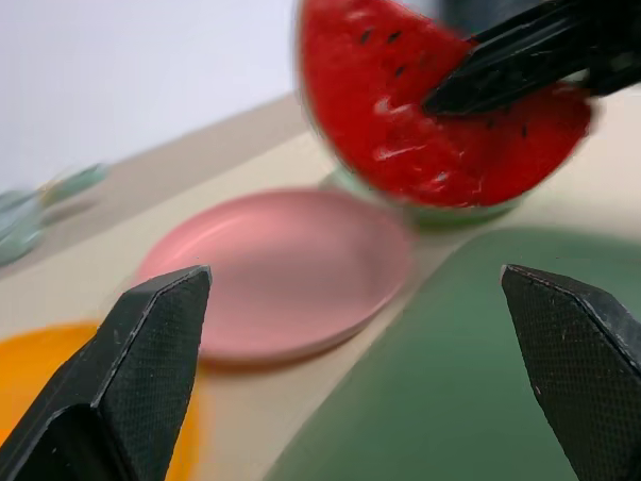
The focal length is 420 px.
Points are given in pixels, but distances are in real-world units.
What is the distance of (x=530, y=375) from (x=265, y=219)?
32.1 cm

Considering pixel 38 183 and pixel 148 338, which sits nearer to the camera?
pixel 148 338

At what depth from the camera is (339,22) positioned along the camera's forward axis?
191 millimetres

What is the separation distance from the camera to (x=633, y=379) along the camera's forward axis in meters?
0.06

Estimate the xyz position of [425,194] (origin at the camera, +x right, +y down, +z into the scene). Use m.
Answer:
(0.051, -0.022, 0.202)

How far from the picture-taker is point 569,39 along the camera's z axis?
17.1 cm

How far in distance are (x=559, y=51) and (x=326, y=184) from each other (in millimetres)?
300

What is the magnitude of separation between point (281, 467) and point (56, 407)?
0.507ft

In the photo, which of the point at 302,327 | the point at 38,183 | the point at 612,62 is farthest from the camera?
the point at 38,183

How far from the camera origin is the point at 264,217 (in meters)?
0.40

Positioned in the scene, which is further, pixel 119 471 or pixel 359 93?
pixel 359 93

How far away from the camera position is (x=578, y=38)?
17.1 cm

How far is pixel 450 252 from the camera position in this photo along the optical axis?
0.32 metres

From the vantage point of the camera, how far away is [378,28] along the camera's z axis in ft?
0.63

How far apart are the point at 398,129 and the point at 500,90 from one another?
0.152 ft

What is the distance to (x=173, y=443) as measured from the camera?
0.08m

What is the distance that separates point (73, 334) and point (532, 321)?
28.4 centimetres

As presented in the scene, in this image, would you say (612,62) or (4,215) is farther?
(4,215)

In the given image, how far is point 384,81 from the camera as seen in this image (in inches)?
7.70

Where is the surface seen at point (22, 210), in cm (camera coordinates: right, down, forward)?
(-33.9, -3.5, 47.0)

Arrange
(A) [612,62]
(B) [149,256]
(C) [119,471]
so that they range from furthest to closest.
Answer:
(B) [149,256] → (A) [612,62] → (C) [119,471]

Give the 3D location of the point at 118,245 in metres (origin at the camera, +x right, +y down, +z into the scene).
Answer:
(-0.195, 0.005, 0.401)

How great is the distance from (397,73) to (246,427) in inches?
7.35
